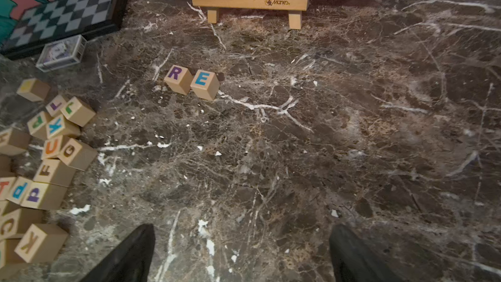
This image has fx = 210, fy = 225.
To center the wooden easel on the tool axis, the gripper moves 0.075 m to the right and 0.090 m up.
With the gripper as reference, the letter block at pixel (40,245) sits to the left.
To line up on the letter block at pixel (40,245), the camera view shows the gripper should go down.
